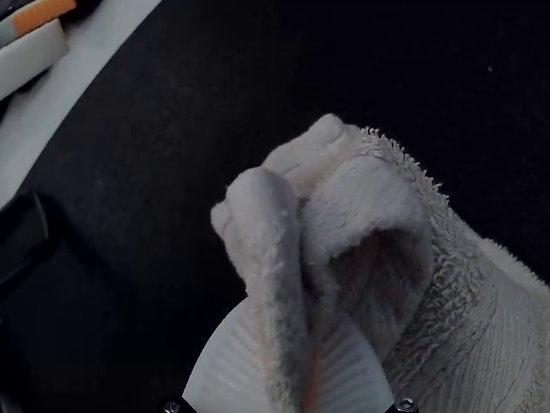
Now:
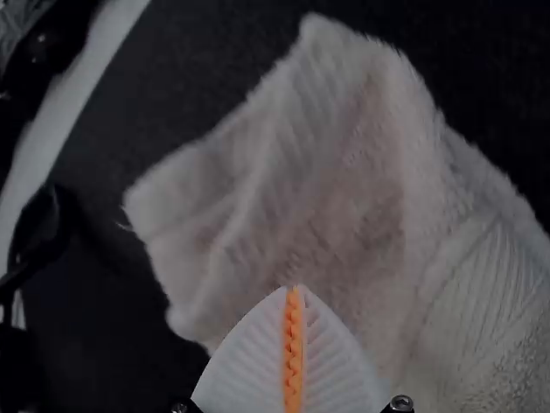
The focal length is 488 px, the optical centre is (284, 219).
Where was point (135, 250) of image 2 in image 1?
[127, 246]
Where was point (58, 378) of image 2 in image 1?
[45, 367]
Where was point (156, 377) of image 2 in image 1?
[154, 350]
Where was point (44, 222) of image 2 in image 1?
[22, 227]
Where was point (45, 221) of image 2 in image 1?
[25, 226]
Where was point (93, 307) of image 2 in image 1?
[83, 298]
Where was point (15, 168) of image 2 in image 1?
out of view
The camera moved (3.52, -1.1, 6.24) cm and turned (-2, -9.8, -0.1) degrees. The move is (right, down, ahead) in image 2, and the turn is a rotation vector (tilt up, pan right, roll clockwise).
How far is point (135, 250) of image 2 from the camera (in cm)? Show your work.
In image 1: (127, 246)
Lens distortion: too large to triangulate
Depth ≈ 27.3 cm
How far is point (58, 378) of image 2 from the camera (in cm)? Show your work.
In image 1: (45, 367)
Lens distortion: too large to triangulate
Depth ≈ 32.4 cm
